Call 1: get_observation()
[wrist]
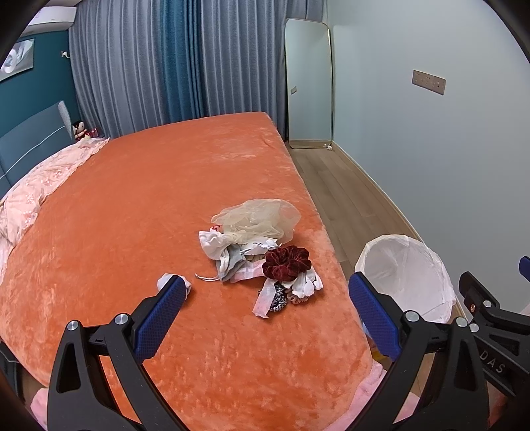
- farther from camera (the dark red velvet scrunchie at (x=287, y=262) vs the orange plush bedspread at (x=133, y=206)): The orange plush bedspread.
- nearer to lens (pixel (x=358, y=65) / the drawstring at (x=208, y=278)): The drawstring at (x=208, y=278).
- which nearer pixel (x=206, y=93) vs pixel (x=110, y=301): Pixel (x=110, y=301).
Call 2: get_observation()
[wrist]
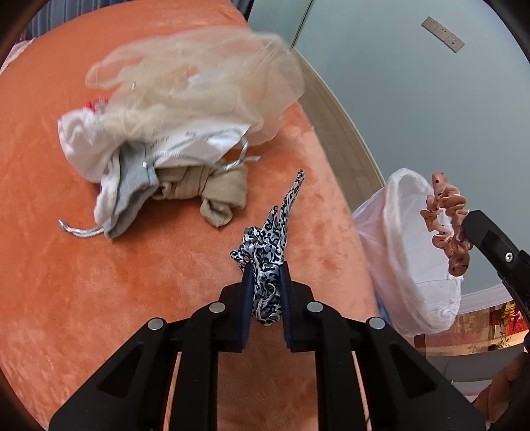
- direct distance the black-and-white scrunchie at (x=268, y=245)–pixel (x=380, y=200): 184 millimeters.
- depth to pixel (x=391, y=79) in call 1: 915 millimeters.
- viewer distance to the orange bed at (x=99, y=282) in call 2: 110 millimeters.
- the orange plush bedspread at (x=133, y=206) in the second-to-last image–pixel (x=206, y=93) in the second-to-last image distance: 1521 millimeters.
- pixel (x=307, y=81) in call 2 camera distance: 1260 millimeters.
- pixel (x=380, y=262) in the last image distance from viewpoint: 195 millimeters.
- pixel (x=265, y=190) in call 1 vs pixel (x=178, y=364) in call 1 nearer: Pixel (x=178, y=364) in call 1.
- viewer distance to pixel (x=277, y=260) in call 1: 338 millimeters.
